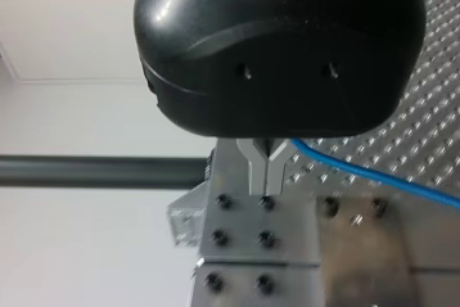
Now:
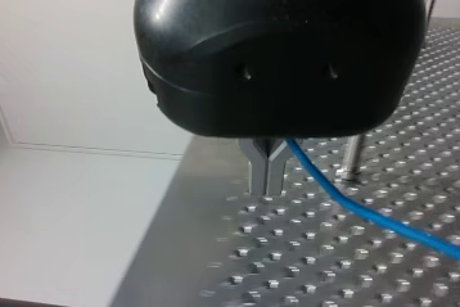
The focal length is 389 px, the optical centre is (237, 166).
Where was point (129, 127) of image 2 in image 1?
[130, 54]
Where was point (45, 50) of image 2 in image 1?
out of view
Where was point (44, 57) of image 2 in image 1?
out of view
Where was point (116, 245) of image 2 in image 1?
hidden
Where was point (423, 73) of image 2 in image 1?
out of view
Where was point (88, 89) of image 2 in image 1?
[85, 18]
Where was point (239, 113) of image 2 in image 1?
on the gripper
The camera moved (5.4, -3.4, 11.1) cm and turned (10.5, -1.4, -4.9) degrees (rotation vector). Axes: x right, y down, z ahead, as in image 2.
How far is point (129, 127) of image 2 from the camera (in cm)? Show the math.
Match in image 1: (130, 54)
Lens distortion: small
Corrected for the turn = (130, 54) rotated by (-10.5, 1.4, 4.9) degrees = (150, 121)
Shift in x = 150 − 129 = 21 px
Pixels from centre = 150 − 237 = -87 px
Depth = (focal length × move right − pixels from centre × move ahead) / shift = (389 × 5.4 − (-87) × 11.1) / 21 = (2100.6 − (-965.7)) / 21 = 3066.3 / 21 = 146.0 cm
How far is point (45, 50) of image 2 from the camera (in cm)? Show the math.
Match in image 1: out of view, so can't triangulate
Depth ≈ 130.7 cm
